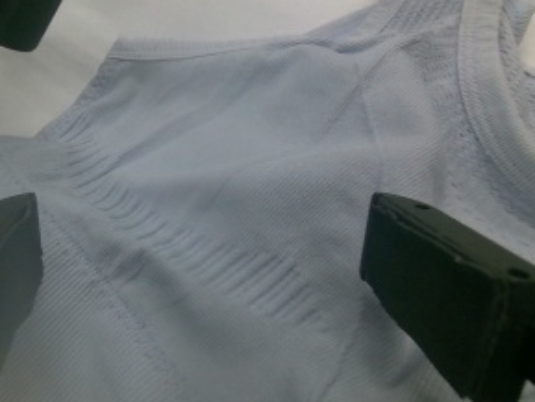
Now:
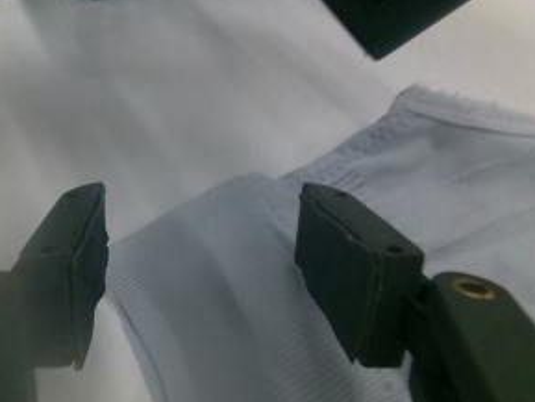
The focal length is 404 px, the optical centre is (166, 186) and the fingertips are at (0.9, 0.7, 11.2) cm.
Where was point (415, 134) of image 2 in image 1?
[122, 75]
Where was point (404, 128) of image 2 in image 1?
[112, 73]
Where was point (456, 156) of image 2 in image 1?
[153, 84]
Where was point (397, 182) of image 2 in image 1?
[115, 115]
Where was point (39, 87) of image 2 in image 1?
out of view
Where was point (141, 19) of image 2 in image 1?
out of view
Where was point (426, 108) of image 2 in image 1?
[125, 53]
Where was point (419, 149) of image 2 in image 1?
[127, 85]
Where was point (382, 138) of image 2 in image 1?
[100, 84]
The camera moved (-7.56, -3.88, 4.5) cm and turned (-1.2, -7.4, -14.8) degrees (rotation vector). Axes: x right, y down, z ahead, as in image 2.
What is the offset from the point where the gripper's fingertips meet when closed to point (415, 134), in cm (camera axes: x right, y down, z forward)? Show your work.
Match in image 1: (122, 75)
Lens distortion: small
Without the rotation = (122, 75) rotated by (1.2, 7.4, 14.8) degrees = (205, 65)
Shift in x = 205 − 415 = -210 px
Pixels from centre = 205 − 166 = 39 px
Depth = (focal length × move right − pixels from centre × move ahead) ÷ shift = (404 × (-7.56) − 39 × 4.5) ÷ (-210) = (-3054.24 − 175.5) ÷ (-210) = -3229.74 ÷ (-210) = 15.4 cm
Right of the camera = (x − centre x) × depth ÷ focal length = (415 − 166) × 15.4 ÷ 404 = 9.5 cm
Down from the camera = (y − centre y) × depth ÷ focal length = (134 − 186) × 15.4 ÷ 404 = -2.0 cm
From the fingertips = (right, down, depth) − fingertips = (9.5, -2.0, 15.4) − (0.9, 0.7, 11.2) = (8.6, -2.7, 4.2) cm
If I closed now, would that point be between the fingertips? no
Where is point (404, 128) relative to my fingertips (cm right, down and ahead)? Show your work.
Match in image 1: (112, 73)
Lens distortion: small
Without the rotation = (112, 73) rotated by (1.2, 7.4, 14.8) degrees = (195, 61)
Shift in x = 195 − 404 = -209 px
Pixels from centre = 195 − 166 = 29 px
Depth = (focal length × move right − pixels from centre × move ahead) ÷ shift = (404 × (-7.56) − 29 × 4.5) ÷ (-209) = (-3054.24 − 130.5) ÷ (-209) = -3184.74 ÷ (-209) = 15.2 cm
Right of the camera = (x − centre x) × depth ÷ focal length = (404 − 166) × 15.2 ÷ 404 = 9.0 cm
Down from the camera = (y − centre y) × depth ÷ focal length = (128 − 186) × 15.2 ÷ 404 = -2.2 cm
From the fingertips = (right, down, depth) − fingertips = (9.0, -2.2, 15.2) − (0.9, 0.7, 11.2) = (8.1, -2.9, 4.0) cm
If I closed now, would that point be between the fingertips? no
